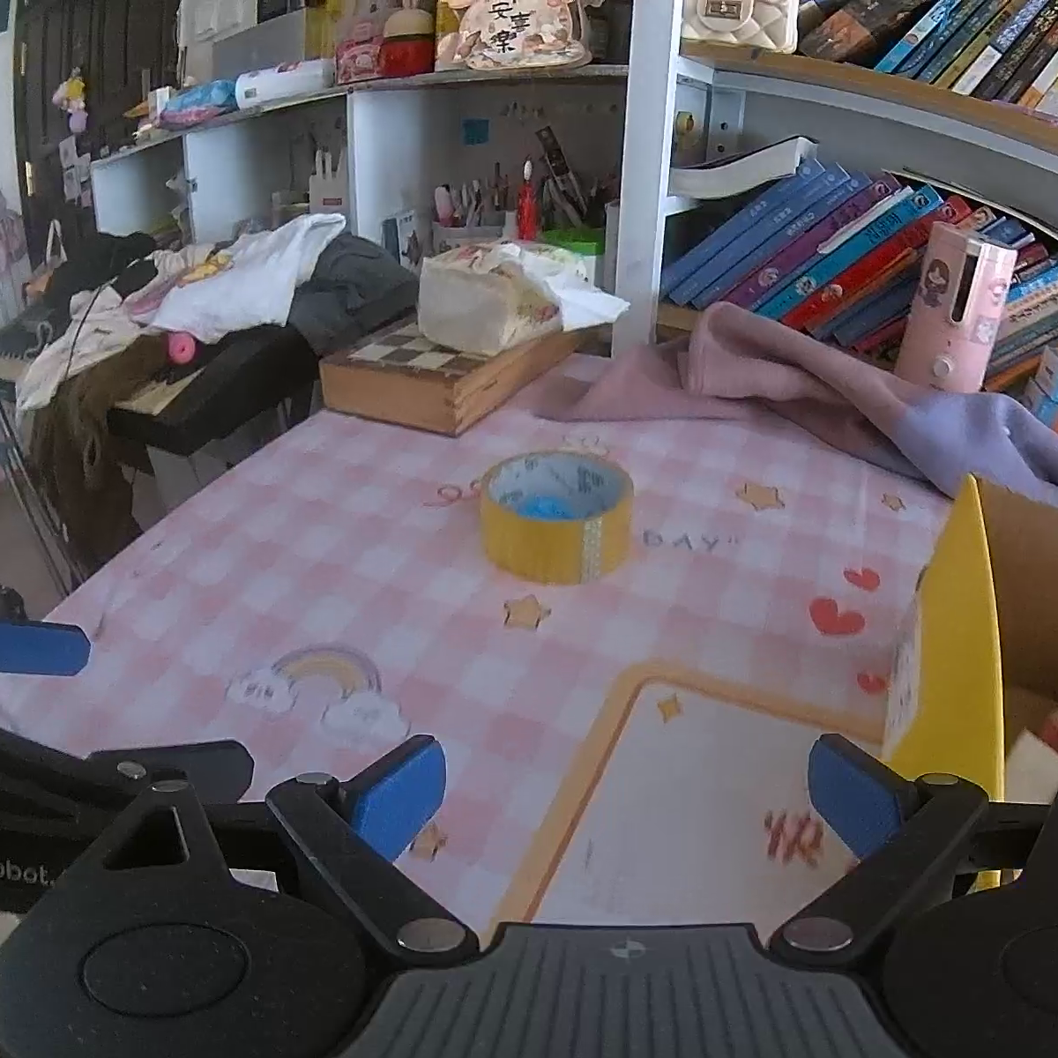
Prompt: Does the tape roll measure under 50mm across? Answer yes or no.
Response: no

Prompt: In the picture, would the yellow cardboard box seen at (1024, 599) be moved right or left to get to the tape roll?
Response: left

